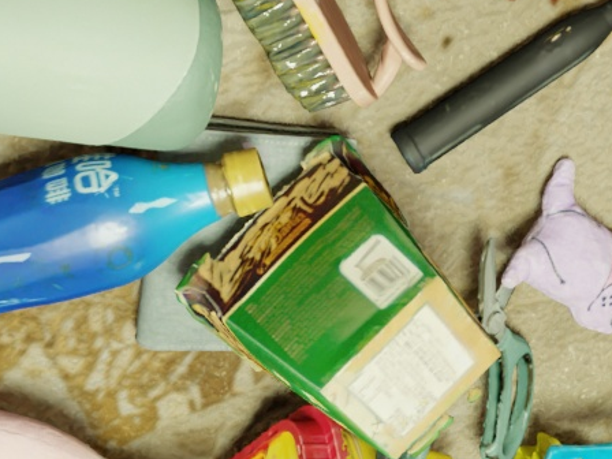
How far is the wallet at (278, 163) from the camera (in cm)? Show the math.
Edge pixels: (264, 121), (149, 350)
True size ≈ 13.5 cm
Size in the image = √((264 - 149)² + (350 - 121)²) = 256 px
Focal length ≈ 1250 px
Distance = focal length · true size / size in the image = 1250 · 13.5 / 256 = 65.9 cm
